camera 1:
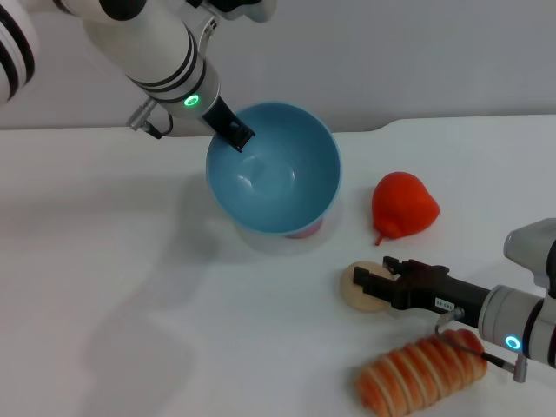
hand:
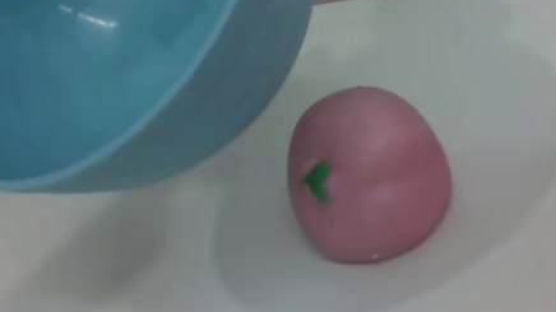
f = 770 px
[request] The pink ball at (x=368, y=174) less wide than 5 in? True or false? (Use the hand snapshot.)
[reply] true
